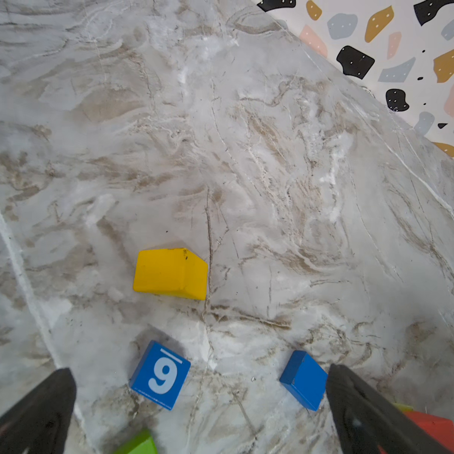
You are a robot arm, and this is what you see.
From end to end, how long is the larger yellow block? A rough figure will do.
It's 0.06 m long.
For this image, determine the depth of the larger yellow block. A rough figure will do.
0.18 m.
